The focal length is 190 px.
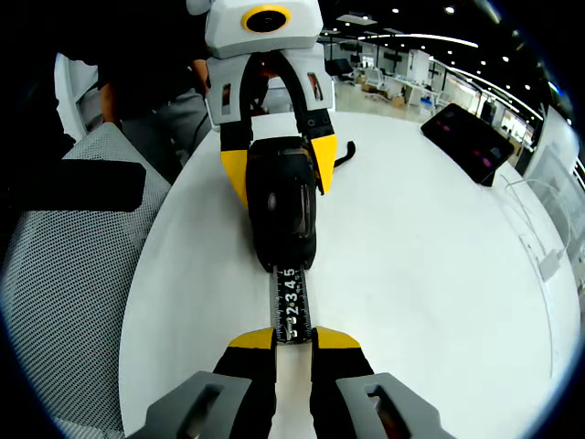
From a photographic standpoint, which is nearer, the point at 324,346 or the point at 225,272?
the point at 324,346

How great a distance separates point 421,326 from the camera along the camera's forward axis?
11.5 centimetres

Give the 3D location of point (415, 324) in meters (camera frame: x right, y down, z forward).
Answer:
(0.093, 0.072, 0.117)

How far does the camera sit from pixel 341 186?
0.21 meters

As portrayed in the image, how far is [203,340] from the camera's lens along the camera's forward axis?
0.384 feet

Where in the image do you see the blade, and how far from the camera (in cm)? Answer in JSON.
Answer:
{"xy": [290, 302], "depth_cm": 12.5}

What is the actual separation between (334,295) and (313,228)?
5.4 centimetres

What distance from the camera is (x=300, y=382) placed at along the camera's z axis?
0.10m

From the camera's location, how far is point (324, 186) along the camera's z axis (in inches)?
5.97

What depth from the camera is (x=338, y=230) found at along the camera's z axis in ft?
0.58

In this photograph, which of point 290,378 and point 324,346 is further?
point 290,378

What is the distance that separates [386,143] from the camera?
29.1cm

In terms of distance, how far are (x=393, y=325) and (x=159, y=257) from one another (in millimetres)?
222

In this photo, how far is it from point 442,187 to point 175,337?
353 millimetres

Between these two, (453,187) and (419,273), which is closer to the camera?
(419,273)

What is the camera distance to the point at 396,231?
17.0 cm

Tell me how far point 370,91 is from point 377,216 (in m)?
4.33

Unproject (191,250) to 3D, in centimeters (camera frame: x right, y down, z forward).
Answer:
(-10.0, 1.8, 16.7)
